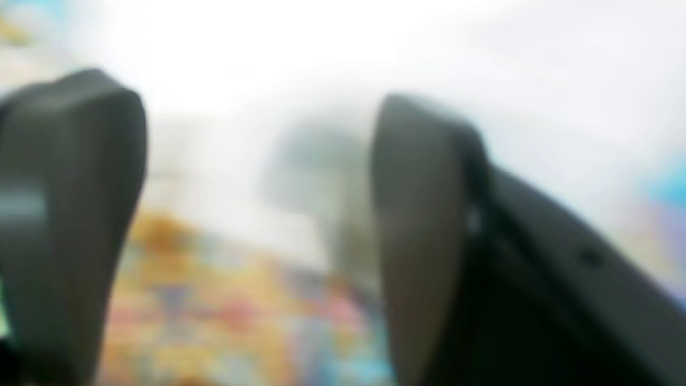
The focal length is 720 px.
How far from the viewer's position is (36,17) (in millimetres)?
191

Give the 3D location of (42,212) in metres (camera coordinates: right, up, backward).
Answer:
(-0.034, -0.002, -0.077)

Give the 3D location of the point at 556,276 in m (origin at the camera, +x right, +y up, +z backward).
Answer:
(0.021, -0.008, -0.078)

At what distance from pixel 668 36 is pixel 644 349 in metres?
0.086

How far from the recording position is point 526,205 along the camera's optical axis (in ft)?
0.293

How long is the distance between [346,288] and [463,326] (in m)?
0.081

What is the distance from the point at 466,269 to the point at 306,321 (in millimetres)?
95

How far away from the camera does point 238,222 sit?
6.99 inches

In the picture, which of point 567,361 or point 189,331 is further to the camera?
point 189,331

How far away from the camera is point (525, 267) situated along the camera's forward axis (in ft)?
0.267

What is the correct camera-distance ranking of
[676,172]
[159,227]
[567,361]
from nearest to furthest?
[567,361] → [676,172] → [159,227]

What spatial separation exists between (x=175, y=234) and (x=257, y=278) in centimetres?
2.6

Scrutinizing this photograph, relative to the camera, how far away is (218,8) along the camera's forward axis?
16.8 centimetres

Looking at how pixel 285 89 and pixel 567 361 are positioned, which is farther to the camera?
pixel 285 89

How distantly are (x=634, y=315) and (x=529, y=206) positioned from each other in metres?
0.020

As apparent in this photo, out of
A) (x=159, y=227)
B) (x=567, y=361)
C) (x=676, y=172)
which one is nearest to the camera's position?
(x=567, y=361)

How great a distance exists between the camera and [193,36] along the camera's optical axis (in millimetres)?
172

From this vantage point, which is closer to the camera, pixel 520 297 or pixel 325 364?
pixel 520 297

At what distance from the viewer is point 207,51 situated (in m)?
0.171

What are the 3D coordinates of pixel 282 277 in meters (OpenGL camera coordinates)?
(-0.015, -0.021, -0.176)

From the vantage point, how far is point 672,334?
0.071 m

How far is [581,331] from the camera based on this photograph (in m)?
0.072

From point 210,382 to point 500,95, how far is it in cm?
10.6
